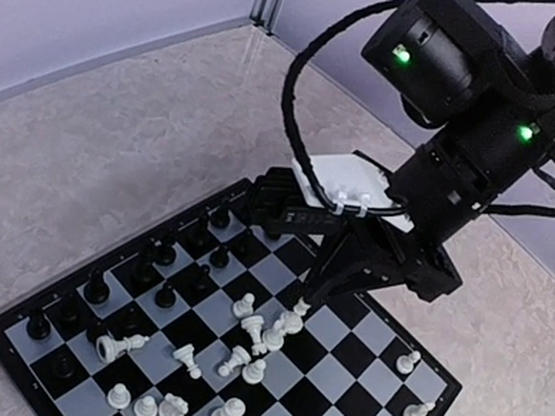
Distance of the spot at (129, 298) from the lens? A rough figure will do. Tell me briefly.
=> Roughly 0.37 m from the viewpoint.
Distance of the spot at (431, 369) from the lens? A rough figure will do. Tell me briefly.
=> Roughly 0.41 m from the viewpoint.
Distance of the spot at (455, 335) from the lens? A rough figure will do. Tell me briefly.
=> Roughly 0.47 m from the viewpoint.
Distance of the spot at (190, 160) from the lens? A rough figure will do. Tell me briefly.
=> Roughly 0.51 m from the viewpoint.
Distance of the spot at (276, 287) from the lens? A rough figure will do. Tell me briefly.
=> Roughly 0.42 m from the viewpoint.
Distance of the spot at (169, 291) from the lens? A rough figure will do. Tell me briefly.
=> Roughly 0.37 m from the viewpoint.
distance from camera to the spot at (544, 64)? A rough figure will do. Tell me briefly.
=> 0.25 m from the camera.
How far is the spot at (190, 160) to the spot at (455, 335)? A rough figure will do. Answer in a sentence.
=> I get 0.32 m.
